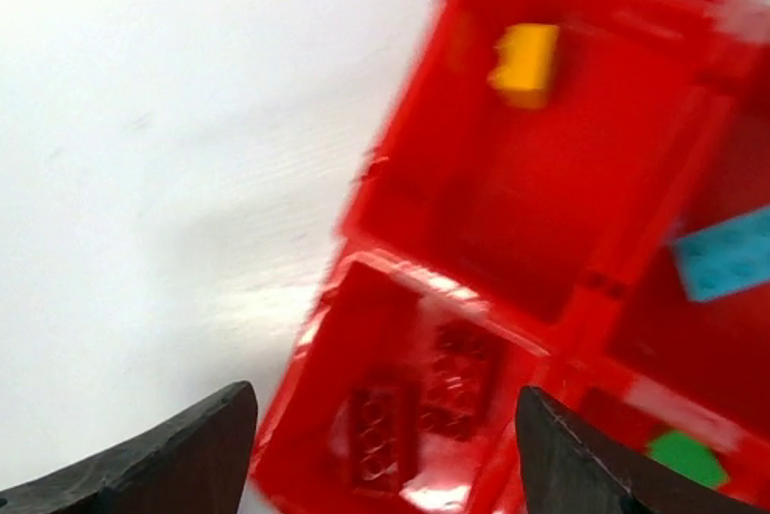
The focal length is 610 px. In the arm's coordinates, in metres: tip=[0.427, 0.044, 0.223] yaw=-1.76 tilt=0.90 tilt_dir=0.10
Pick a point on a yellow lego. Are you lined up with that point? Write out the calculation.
Yellow lego: pixel (522, 75)
Spot straight below the gripper: (522, 347)
Gap right in the image ≈ 0.005 m
Gap up in the image ≈ 0.135 m
Image right, in the arm's axes = (cos(yaw), sin(yaw)) = (cos(-1.76), sin(-1.76)) = (-0.188, -0.982)
Image up, in the arm's axes = (-sin(yaw), cos(yaw)) = (0.982, -0.188)
Move = gap right * image right + gap up * image up = 0.005 * (-0.188, -0.982) + 0.135 * (0.982, -0.188) = (0.132, -0.030) m
Goal = tip + move = (0.427, 0.044) + (0.132, -0.030) = (0.559, 0.014) m
Length of the move = sqrt(0.132^2 + (-0.030)^2) = 0.135 m
Lined up (within 0.02 m)? 0.135 >= 0.02, so no
